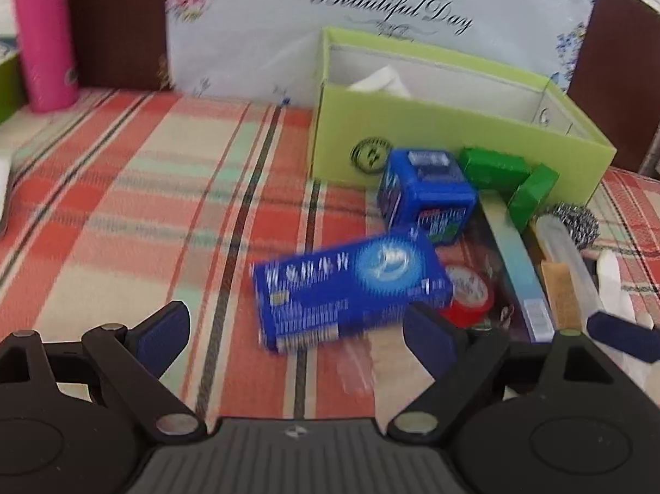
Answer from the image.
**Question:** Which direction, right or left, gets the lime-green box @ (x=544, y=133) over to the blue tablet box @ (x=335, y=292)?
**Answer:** Left

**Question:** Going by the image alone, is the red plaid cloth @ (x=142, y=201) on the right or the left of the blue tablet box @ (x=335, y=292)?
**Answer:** Left

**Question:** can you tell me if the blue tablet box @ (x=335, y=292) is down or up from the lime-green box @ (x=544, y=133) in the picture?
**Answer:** Down

